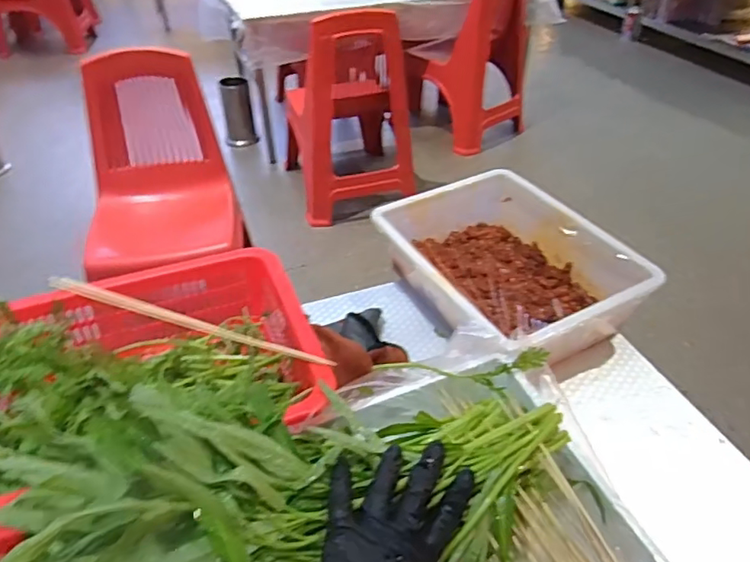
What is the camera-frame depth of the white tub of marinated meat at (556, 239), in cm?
76.5
